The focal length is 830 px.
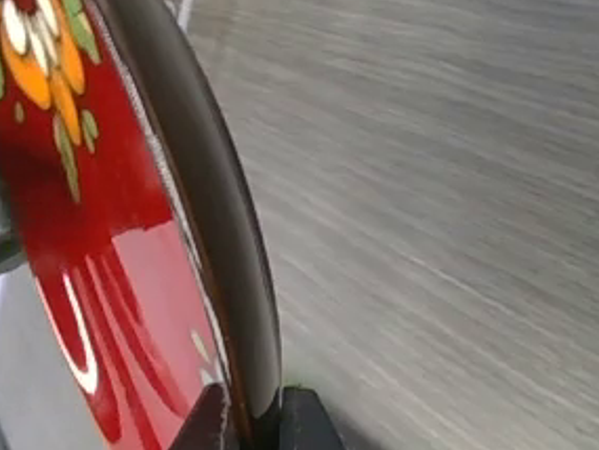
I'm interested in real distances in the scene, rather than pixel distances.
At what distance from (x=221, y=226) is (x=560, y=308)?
17.0cm

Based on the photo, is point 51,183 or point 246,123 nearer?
point 51,183

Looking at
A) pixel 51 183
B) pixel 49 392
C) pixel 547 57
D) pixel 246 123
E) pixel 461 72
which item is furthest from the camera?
pixel 49 392

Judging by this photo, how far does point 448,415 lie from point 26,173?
16.7cm

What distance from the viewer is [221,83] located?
467 mm

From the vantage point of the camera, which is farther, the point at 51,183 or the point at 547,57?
the point at 547,57

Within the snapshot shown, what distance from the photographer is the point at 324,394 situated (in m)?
0.346

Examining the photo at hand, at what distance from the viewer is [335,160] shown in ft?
1.206

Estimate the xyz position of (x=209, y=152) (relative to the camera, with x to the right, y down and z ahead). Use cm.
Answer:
(-1.3, -1.0, 11.9)

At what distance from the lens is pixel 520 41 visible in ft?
0.955

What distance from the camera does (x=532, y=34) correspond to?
0.939 ft

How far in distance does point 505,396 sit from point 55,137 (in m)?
0.166

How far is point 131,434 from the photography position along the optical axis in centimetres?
20.0

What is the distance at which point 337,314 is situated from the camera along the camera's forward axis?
1.143ft

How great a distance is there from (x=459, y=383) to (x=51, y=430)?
416 mm

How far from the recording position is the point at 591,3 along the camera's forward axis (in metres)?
0.269

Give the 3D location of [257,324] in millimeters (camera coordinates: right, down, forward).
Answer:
(-6, 15, 121)

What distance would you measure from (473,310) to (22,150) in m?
0.161

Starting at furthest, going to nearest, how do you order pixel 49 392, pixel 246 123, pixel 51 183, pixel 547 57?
1. pixel 49 392
2. pixel 246 123
3. pixel 547 57
4. pixel 51 183

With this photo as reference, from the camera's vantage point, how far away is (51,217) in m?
0.197

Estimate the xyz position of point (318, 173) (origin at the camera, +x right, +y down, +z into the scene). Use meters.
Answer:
(0.008, -0.023, 0.377)

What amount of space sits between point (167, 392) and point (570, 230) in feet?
0.473

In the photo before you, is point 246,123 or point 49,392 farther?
point 49,392
